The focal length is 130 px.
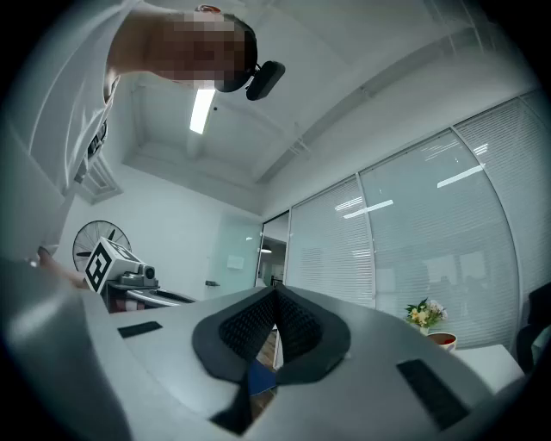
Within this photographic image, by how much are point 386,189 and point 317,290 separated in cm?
112.5

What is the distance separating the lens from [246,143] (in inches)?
81.05

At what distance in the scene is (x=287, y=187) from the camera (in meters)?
2.164

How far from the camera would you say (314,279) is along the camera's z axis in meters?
1.231

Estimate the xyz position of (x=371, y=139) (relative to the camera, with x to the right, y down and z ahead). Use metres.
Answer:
(1.007, -0.858, 1.072)

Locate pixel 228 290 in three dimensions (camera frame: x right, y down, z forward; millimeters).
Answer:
(-779, 1149, 1880)

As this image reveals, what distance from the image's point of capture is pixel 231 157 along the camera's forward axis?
2.328m

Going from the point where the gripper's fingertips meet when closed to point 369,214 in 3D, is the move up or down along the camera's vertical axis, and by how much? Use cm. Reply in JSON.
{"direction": "up", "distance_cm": 9.3}

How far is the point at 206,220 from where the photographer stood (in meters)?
2.007

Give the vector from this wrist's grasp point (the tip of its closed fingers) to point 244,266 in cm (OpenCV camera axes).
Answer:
(-55.9, 76.0, 203.6)

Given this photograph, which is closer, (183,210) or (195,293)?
(195,293)

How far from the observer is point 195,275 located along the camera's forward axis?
1678mm

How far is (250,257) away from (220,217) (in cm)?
87.3

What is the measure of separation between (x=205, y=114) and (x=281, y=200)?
161.4 centimetres

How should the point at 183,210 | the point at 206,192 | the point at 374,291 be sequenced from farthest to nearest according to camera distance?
the point at 206,192 → the point at 183,210 → the point at 374,291

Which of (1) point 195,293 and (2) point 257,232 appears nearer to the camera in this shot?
(1) point 195,293

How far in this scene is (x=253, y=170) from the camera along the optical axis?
260.9 centimetres

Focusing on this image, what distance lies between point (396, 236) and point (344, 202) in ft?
1.922

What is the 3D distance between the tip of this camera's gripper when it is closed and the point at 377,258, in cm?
107.7

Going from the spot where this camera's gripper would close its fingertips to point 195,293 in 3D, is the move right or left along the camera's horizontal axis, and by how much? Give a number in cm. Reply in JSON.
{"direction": "left", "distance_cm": 120.7}

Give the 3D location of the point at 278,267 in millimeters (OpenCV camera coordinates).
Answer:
(30, 839, 2201)

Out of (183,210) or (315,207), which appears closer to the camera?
(315,207)

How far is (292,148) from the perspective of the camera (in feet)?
6.574

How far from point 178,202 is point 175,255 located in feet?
2.738

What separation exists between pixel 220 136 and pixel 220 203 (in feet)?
3.880

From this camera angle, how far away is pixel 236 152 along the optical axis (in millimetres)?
2219

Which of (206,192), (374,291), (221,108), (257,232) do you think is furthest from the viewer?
(257,232)
